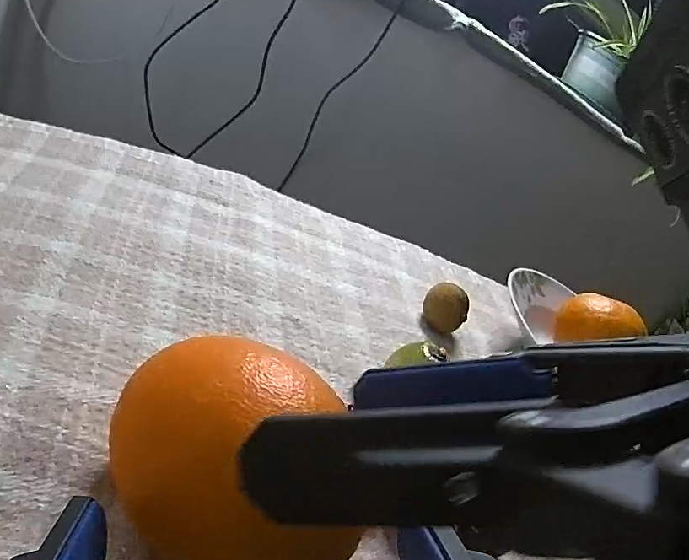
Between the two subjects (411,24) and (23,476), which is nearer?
(23,476)

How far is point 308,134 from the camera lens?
0.612 meters

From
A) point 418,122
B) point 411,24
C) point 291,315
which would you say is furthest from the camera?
point 418,122

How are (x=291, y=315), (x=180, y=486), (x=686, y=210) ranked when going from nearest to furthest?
1. (x=180, y=486)
2. (x=686, y=210)
3. (x=291, y=315)

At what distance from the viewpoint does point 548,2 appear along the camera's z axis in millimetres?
1242

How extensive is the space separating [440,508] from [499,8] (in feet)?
4.877

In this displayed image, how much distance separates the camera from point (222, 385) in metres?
0.111

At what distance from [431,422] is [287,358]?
58mm

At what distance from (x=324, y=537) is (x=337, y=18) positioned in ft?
1.798

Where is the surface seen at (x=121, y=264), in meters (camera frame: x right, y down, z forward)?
(-0.097, -0.009, 0.212)

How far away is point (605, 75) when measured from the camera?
0.691 meters

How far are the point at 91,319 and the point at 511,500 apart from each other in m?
0.166

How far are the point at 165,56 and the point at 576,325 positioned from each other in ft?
1.553

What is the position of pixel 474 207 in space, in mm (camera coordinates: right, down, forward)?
(186, -105, 720)

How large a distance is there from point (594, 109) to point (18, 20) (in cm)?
76.2

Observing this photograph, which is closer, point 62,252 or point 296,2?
point 62,252

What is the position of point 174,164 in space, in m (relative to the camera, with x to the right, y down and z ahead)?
(-0.104, -0.075, 0.308)

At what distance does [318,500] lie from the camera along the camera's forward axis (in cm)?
7.7

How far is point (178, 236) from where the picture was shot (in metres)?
0.249

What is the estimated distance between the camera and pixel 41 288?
0.176 m

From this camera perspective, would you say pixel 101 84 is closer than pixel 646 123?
No

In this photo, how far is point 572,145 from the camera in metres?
0.683

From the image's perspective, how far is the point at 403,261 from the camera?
35.8cm
